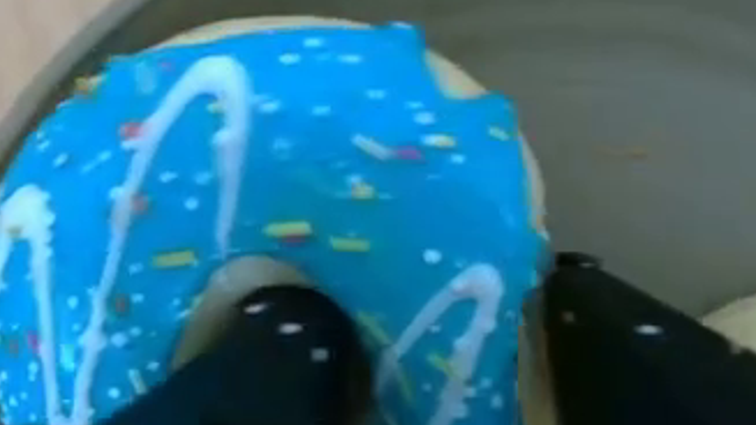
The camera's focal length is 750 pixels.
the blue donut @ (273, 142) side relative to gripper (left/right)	left
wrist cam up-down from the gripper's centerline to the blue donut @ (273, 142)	1in up
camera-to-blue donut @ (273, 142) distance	4in
